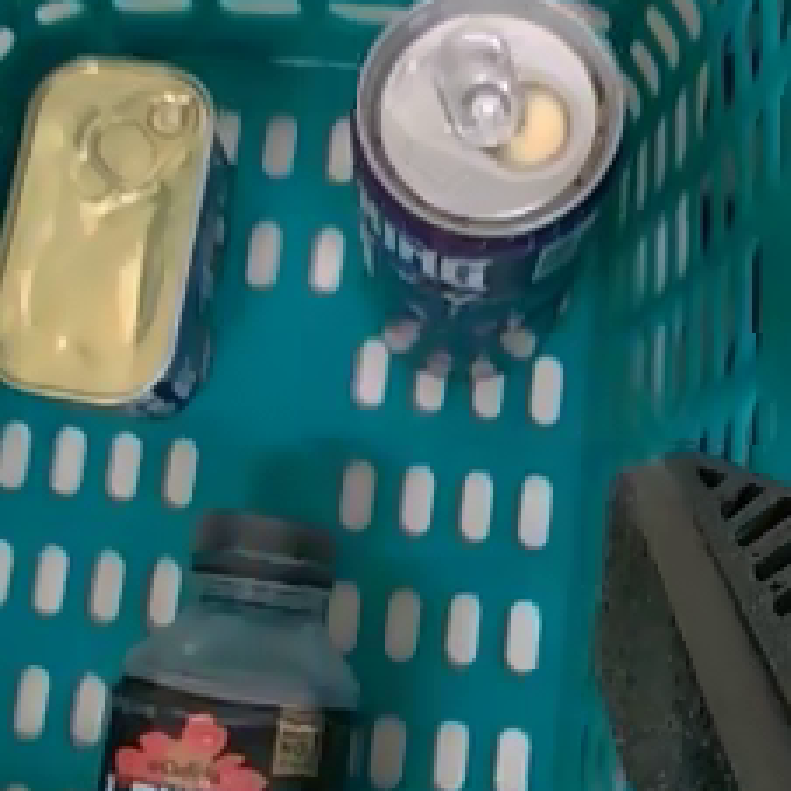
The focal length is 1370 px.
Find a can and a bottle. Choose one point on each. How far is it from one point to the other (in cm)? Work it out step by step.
Can: pixel (110, 246), depth ≈ 39.0 cm
Bottle: pixel (236, 705), depth ≈ 34.2 cm
Difference in the image plane ≈ 12.5 cm
Depth difference = 39.0 − 34.2 = 4.8 cm
Total distance = √(difference in the image plane² + depth difference²) = √(12.5² + 4.8²) = 13.4 cm
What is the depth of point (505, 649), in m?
0.405
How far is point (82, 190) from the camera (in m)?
0.394
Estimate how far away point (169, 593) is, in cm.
41.9
